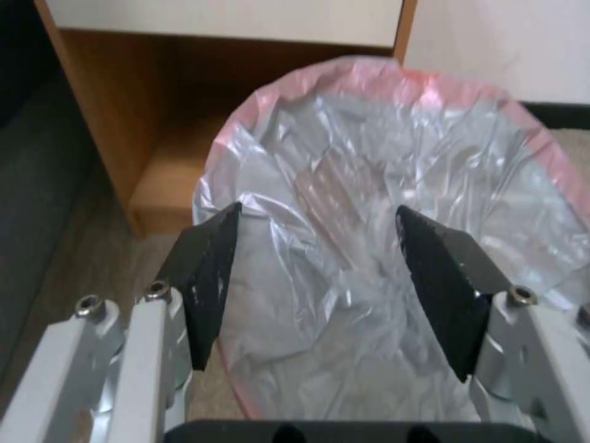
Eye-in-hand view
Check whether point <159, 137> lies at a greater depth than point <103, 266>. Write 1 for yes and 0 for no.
1
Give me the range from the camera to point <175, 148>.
Roughly 56.8 centimetres.
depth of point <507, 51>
Roughly 63.8 centimetres from the viewpoint.
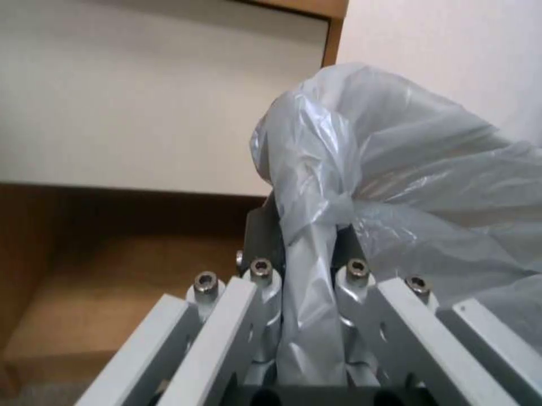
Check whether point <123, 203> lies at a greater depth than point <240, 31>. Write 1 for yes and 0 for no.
1
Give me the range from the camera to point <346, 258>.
Roughly 10.6 centimetres.
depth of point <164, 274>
Roughly 49.4 centimetres from the viewpoint.
